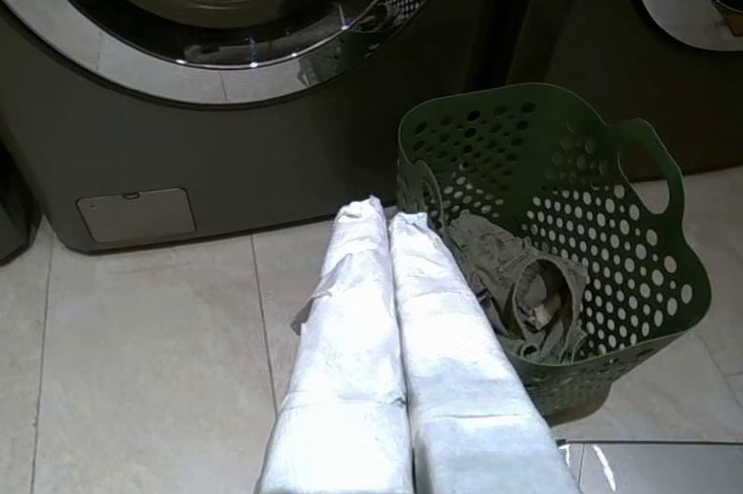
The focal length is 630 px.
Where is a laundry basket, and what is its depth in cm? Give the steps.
Pixel: (608, 289)
Edges: (473, 92), (655, 354)
Apparent size = √((655 − 473)² + (354 − 92)²) = 319 px
Actual size ≈ 40.2 cm
Distance from the camera = focal length × actual size ÷ apparent size = 630 × 40.2 ÷ 319 = 79.4 cm
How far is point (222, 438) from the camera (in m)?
0.865
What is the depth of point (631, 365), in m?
0.709
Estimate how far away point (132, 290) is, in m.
1.003
